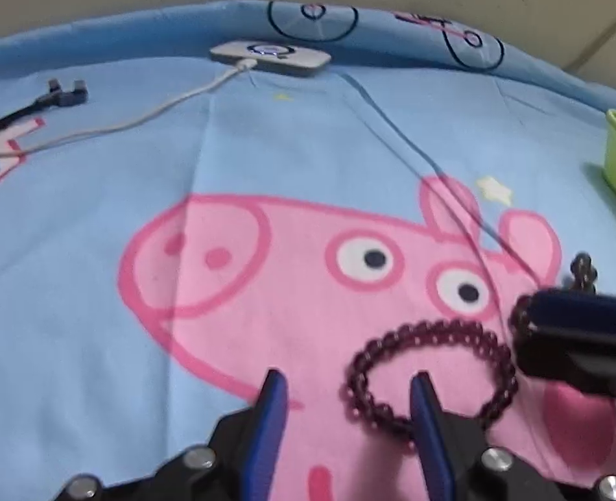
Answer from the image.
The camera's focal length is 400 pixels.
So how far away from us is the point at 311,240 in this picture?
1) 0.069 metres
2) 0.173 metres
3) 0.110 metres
2
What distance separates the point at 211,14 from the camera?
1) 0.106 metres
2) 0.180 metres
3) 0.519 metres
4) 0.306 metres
4
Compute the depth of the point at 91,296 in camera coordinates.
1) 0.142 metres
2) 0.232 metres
1
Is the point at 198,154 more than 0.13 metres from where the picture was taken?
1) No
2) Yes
2
